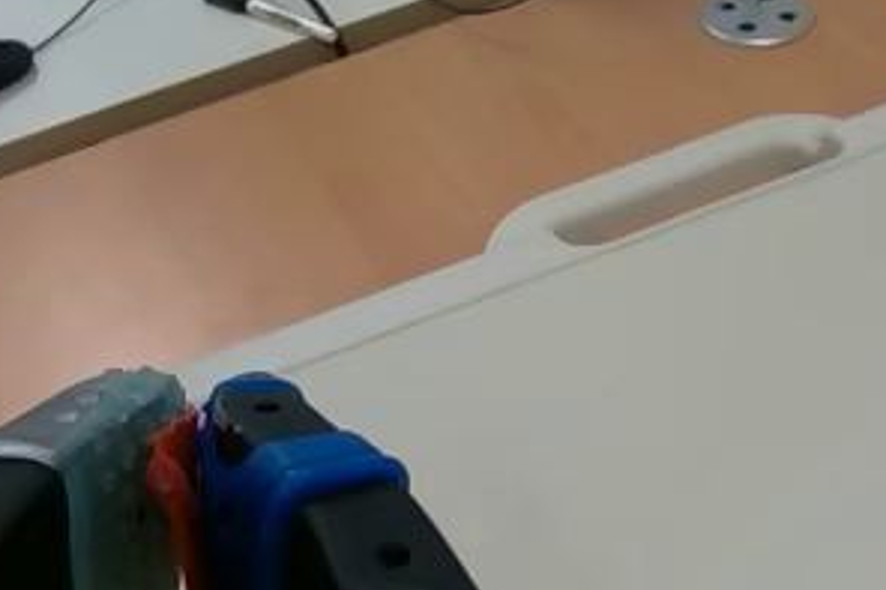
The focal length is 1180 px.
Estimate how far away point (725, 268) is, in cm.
35.5
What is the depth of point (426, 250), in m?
0.69
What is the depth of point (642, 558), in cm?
29.8
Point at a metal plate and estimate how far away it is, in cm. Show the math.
Location: (746, 22)
Edges: (705, 10), (812, 23)
Size in the image = sqrt((812 - 705)^2 + (23 - 10)^2) = 108 px
Real size ≈ 7.0 cm
Distance from the camera = focal length * real size / size in the image = 1180 * 7.0 / 108 = 76.5 cm
